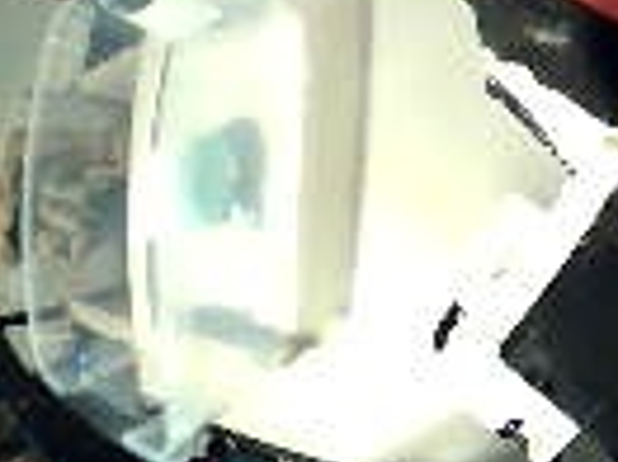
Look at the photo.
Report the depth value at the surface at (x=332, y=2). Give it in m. Roughly 0.365 meters from the viewpoint.
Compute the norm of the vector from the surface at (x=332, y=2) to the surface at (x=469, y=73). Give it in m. Roughly 0.180 meters in a straight line.
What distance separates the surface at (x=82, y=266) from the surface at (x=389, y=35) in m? Somewhere around 0.443 meters.
